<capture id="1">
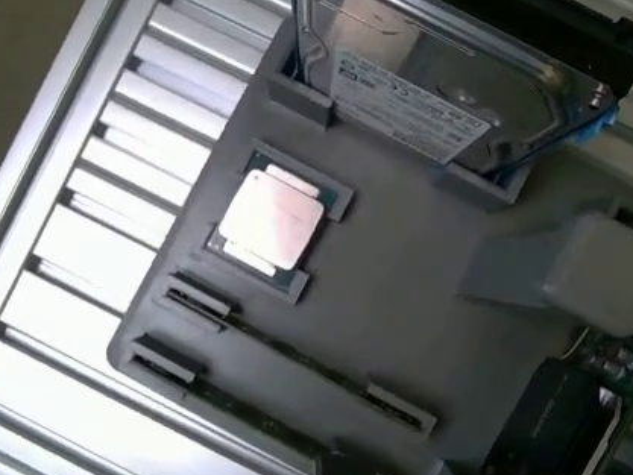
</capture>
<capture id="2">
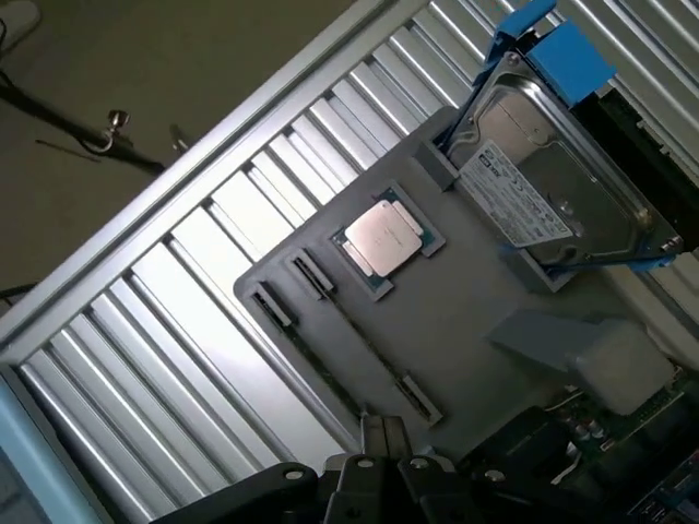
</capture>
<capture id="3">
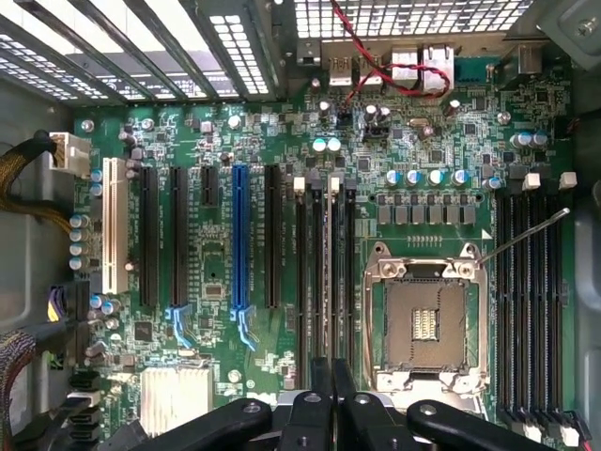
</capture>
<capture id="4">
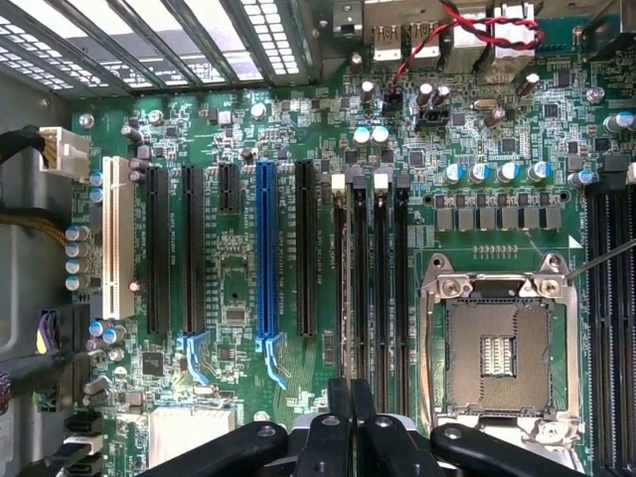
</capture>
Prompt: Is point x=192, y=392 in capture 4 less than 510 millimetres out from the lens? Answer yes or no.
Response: yes

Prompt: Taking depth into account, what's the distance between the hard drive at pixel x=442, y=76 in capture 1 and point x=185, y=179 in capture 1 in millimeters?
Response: 166 millimetres

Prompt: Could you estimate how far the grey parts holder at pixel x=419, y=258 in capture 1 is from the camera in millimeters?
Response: 305 millimetres

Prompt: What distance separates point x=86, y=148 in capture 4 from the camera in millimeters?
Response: 219 millimetres

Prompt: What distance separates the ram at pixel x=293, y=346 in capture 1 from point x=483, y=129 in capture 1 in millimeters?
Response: 146 millimetres

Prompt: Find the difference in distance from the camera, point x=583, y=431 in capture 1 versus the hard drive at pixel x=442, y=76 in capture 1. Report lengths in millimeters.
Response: 36 millimetres

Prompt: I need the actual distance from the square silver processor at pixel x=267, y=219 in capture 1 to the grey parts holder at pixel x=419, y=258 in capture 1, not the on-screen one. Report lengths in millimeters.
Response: 80 millimetres

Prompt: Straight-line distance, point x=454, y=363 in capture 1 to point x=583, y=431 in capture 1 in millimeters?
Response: 81 millimetres

